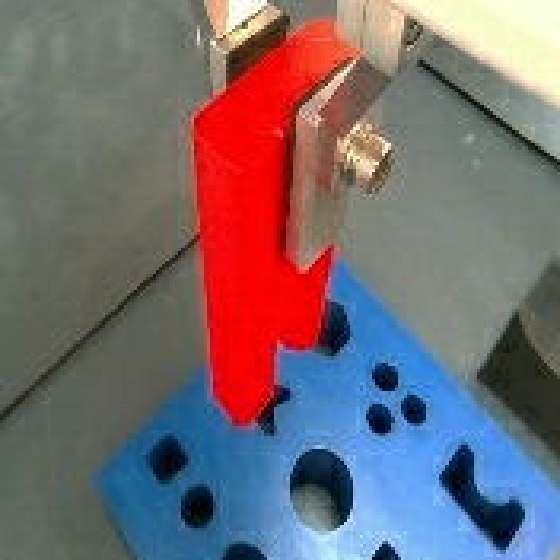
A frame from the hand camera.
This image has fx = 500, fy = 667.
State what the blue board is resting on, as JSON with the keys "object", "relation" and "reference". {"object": "blue board", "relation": "on", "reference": "grey surface"}
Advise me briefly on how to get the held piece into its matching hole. Align its shape, then lower gently.
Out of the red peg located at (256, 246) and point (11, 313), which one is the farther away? point (11, 313)
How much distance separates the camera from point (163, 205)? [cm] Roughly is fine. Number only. 46
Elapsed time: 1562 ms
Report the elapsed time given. 1562 ms
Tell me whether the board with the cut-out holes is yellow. No, the board is blue.
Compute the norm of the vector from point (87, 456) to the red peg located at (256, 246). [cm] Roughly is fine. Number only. 31
